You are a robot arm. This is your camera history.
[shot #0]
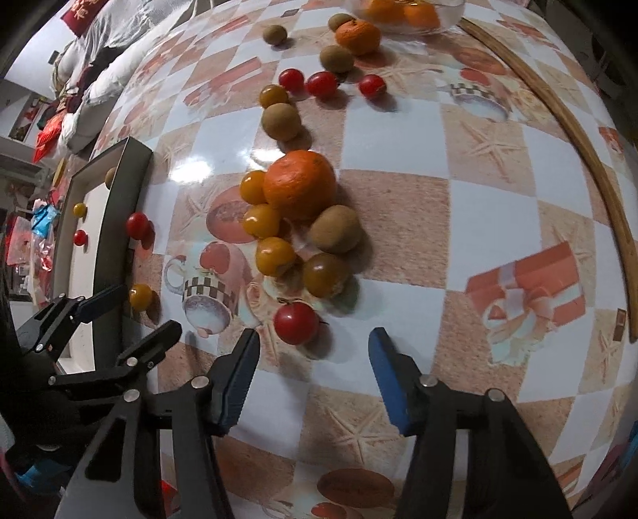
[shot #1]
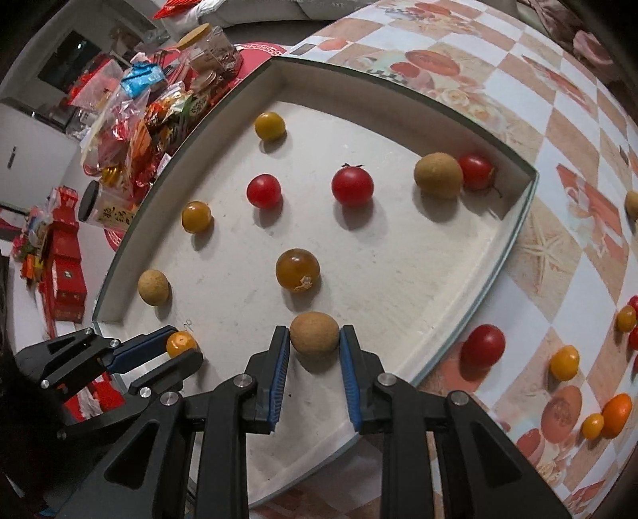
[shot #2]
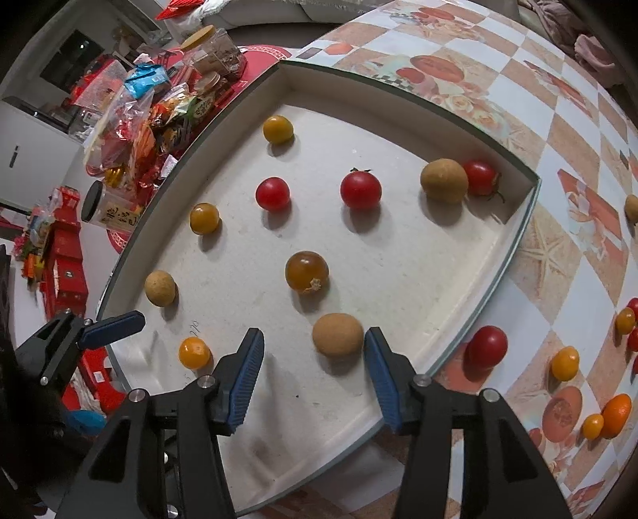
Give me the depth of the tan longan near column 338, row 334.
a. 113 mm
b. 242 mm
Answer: a
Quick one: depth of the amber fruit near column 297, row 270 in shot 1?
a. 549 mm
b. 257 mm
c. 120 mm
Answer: c
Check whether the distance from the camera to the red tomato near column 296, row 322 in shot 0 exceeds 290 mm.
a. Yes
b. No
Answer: b
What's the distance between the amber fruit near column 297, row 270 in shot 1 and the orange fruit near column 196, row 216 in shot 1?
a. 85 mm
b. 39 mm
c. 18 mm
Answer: a
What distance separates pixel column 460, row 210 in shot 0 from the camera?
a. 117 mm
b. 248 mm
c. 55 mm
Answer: a
